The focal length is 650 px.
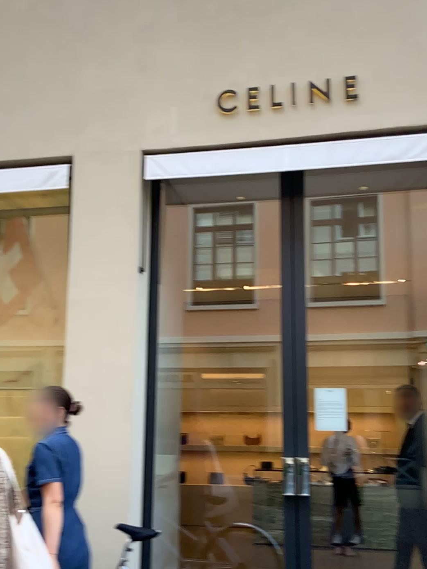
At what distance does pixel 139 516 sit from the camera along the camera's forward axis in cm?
445

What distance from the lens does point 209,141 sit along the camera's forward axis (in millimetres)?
4927

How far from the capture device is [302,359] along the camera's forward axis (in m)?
4.70

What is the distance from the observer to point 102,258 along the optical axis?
4.88m

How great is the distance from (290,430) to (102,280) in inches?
68.7

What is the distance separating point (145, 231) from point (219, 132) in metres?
0.93

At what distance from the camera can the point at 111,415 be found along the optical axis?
15.1 ft

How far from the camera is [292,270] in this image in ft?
15.8

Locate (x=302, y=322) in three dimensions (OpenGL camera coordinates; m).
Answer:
(0.65, -0.28, -4.79)

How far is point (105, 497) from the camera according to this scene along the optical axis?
177 inches

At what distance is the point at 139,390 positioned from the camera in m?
4.61

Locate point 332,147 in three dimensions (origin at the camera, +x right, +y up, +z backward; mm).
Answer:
(844, 963, -4664)

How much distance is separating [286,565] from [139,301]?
2.11m

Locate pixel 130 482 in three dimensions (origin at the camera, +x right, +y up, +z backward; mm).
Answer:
(-584, -1390, -4533)

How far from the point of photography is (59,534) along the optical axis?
298 centimetres
